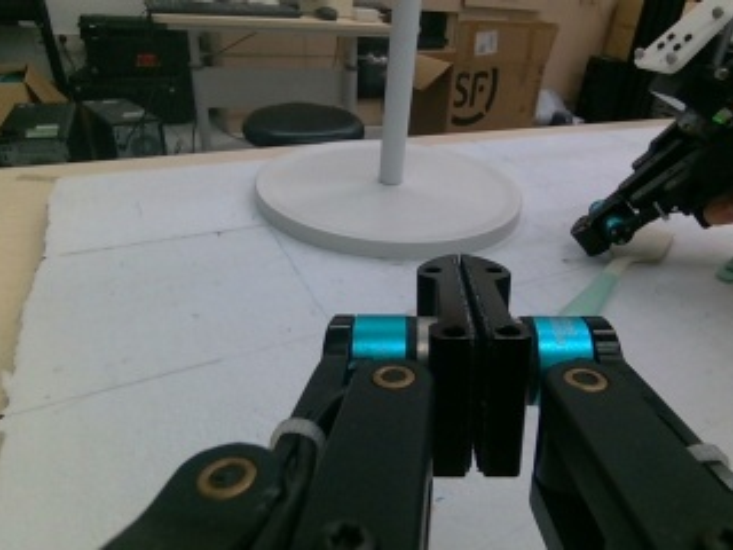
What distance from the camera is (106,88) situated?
2.56m

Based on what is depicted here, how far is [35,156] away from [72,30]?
68.00 inches

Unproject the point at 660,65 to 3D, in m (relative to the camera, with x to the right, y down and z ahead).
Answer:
(0.167, -0.119, 0.266)

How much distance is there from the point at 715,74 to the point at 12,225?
441 millimetres

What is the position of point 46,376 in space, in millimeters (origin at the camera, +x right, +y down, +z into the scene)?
(-135, 43, 222)

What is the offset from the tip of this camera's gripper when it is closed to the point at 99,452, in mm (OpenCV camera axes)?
(-117, 58, 78)

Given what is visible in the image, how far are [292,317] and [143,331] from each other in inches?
2.78

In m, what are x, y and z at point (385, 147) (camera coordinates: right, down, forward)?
(0.016, -0.096, 0.377)

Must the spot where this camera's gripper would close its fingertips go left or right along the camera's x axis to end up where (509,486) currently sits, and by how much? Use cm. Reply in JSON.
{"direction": "right", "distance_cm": 3.3}

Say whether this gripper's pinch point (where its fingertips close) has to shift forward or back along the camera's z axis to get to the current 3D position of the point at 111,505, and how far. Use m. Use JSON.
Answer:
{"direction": "forward", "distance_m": 0.061}

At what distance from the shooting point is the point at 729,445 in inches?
7.66

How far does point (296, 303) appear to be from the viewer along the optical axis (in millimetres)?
274

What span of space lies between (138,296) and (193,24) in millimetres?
1397

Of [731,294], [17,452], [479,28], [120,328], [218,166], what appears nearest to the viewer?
[17,452]

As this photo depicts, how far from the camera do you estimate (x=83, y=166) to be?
47.9cm

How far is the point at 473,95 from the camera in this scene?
1811 millimetres

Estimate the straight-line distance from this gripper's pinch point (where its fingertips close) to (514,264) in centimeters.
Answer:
21.9

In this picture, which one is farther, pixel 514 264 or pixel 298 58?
pixel 298 58

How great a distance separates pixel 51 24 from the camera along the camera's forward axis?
8.558 feet

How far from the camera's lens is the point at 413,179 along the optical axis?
403 mm

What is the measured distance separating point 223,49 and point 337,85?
0.52 metres

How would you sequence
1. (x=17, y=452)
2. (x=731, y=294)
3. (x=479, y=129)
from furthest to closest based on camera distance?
(x=479, y=129), (x=731, y=294), (x=17, y=452)

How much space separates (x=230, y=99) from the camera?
6.324 feet

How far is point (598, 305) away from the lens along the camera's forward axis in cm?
27.9

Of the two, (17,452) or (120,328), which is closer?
(17,452)

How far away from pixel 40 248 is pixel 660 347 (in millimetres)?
365
